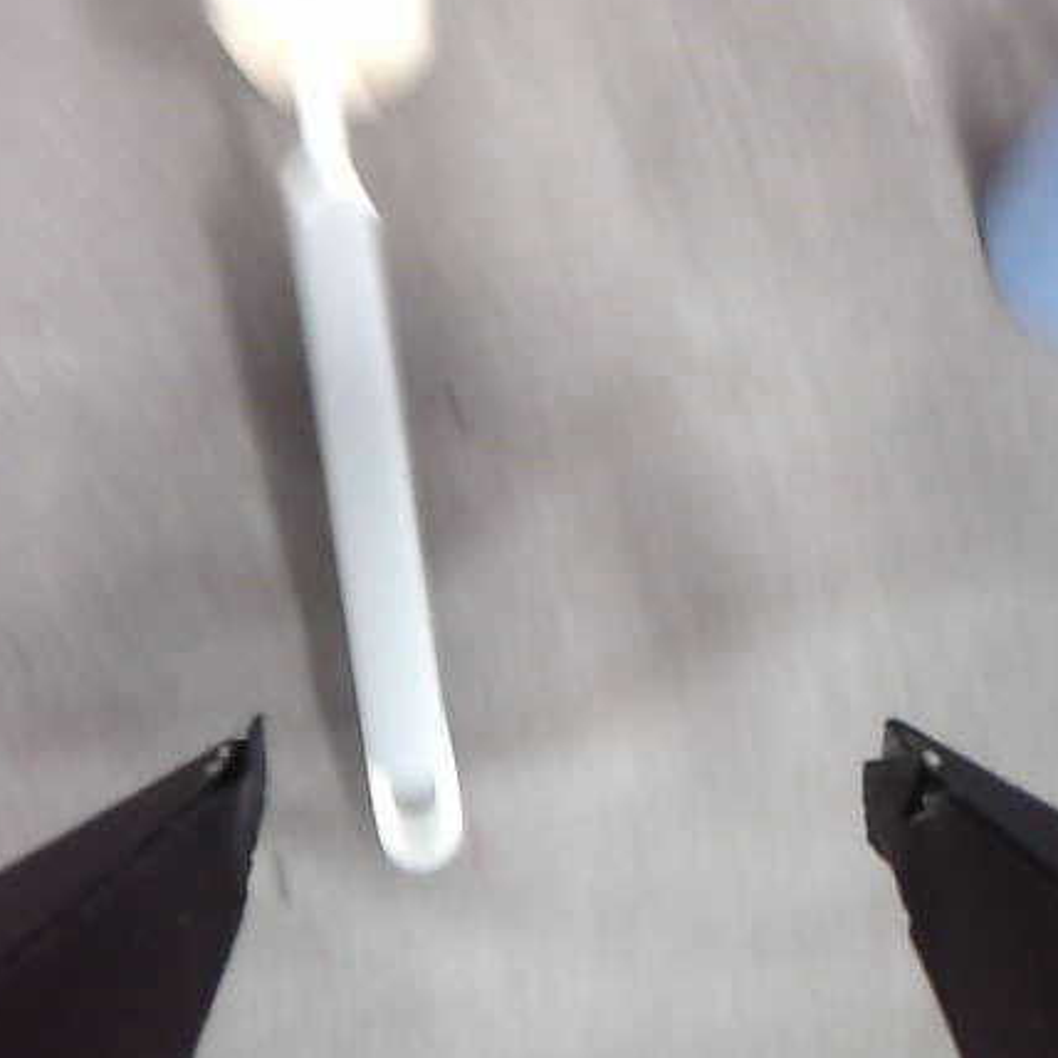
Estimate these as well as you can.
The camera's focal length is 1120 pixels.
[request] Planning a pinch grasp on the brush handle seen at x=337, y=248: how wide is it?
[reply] About 1.9 centimeters
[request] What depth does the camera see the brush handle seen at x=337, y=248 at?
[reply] About 26.7 centimeters
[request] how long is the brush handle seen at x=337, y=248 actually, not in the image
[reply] About 17.0 centimeters
